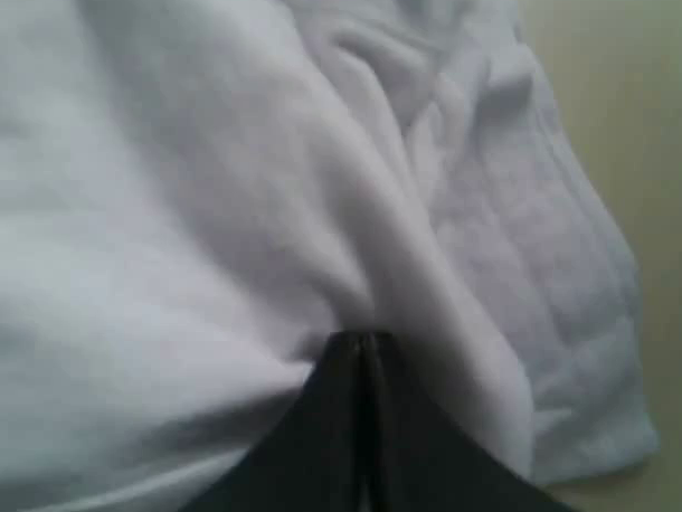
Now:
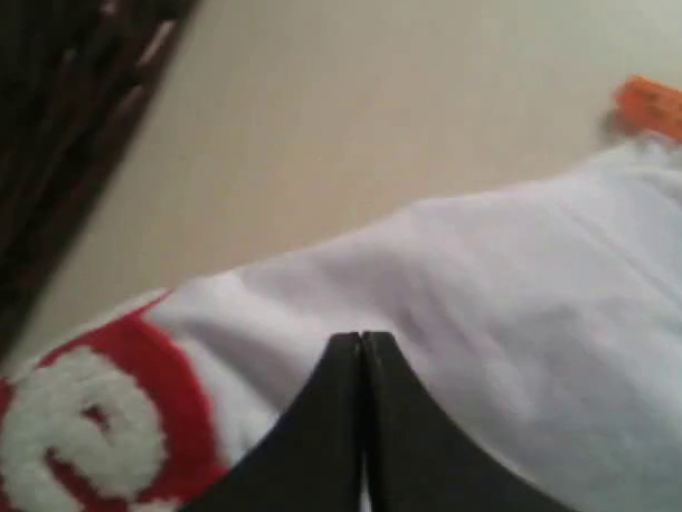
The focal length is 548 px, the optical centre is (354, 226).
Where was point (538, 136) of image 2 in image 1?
out of view
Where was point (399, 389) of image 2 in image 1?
on the gripper
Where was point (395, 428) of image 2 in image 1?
on the gripper
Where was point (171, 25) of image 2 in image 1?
out of view
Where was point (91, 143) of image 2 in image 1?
out of view
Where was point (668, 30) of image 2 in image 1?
out of view
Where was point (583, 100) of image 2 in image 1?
out of view
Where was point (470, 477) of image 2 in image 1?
on the gripper
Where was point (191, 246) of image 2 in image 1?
out of view
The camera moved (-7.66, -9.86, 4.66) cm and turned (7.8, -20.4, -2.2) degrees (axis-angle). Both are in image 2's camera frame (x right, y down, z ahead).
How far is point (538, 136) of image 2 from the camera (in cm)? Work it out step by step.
Match in image 1: out of view, so can't triangulate
Depth ~ 18.6 cm
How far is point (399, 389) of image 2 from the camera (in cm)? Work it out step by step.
Match in image 1: it moves with the camera, so can't triangulate
Depth ~ 8.9 cm
